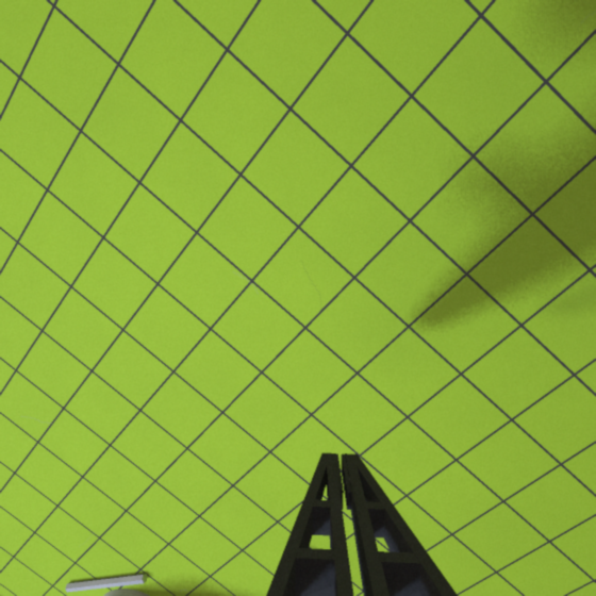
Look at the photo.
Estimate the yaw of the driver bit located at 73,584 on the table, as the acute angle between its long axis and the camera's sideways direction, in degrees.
About 19°
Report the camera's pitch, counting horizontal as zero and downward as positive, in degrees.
About 71°
